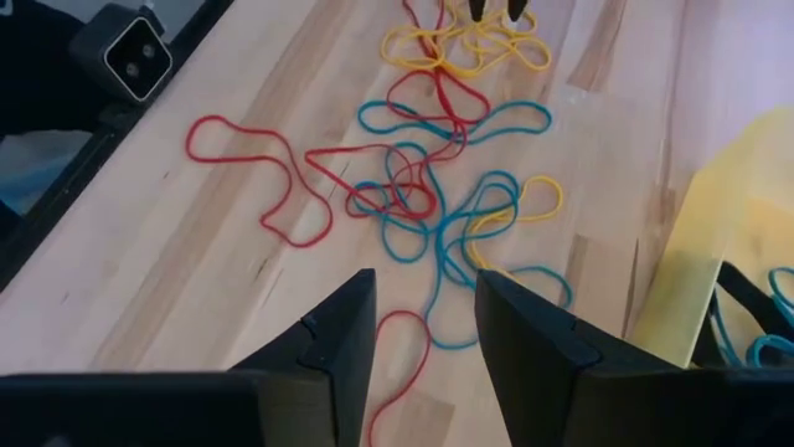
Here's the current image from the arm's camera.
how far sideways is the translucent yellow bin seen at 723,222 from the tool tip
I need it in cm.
right 17.7

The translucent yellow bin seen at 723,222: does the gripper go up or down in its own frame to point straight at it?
down

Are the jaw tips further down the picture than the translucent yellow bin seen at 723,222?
yes

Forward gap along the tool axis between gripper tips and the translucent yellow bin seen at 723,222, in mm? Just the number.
118

